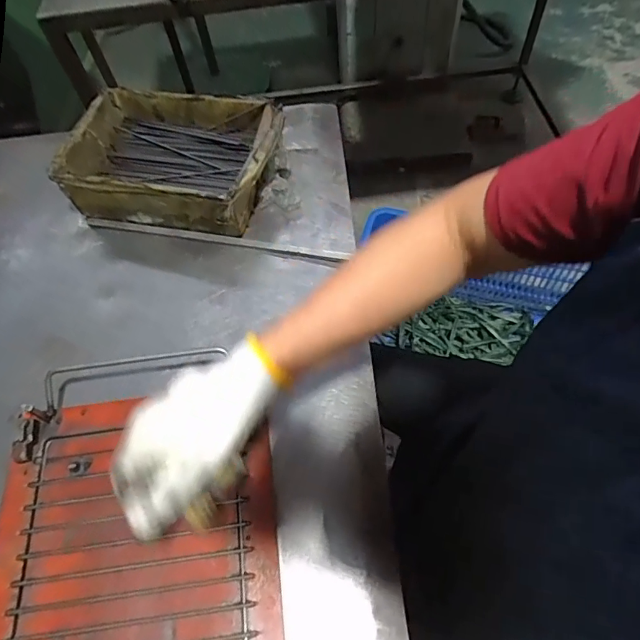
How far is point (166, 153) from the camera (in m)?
0.563
